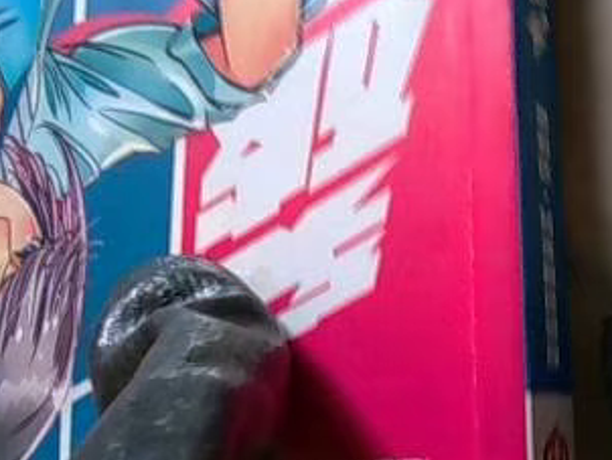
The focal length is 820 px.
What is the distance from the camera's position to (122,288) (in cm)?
11.5

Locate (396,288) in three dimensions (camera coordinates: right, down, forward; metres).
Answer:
(0.011, 0.007, 0.100)

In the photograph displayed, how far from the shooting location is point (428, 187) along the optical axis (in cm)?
10.0

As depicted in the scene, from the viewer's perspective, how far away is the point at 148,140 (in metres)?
0.127

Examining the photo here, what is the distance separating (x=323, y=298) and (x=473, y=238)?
22 millimetres

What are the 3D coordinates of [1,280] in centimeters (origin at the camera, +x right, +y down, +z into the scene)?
(-4.8, 0.8, 13.7)

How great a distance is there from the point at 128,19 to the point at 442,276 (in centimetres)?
6.8

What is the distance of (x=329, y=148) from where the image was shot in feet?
0.359

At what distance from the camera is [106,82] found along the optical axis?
5.25 inches

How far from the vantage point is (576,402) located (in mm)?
98

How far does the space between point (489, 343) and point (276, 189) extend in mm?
38

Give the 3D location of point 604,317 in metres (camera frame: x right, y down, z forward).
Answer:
(0.037, 0.011, 0.097)

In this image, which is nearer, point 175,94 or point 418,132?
point 418,132

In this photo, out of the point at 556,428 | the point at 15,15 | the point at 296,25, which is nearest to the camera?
the point at 556,428

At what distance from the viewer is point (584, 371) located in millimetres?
98

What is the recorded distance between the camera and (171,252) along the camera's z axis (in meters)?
0.121

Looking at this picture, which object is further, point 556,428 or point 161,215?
point 161,215

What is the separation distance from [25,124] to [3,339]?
0.035 meters

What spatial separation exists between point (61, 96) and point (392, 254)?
6.5cm

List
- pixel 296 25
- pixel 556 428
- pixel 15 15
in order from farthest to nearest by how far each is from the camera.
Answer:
pixel 15 15
pixel 296 25
pixel 556 428

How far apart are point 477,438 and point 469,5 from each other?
2.07 inches

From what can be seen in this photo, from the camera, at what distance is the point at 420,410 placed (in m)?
0.095
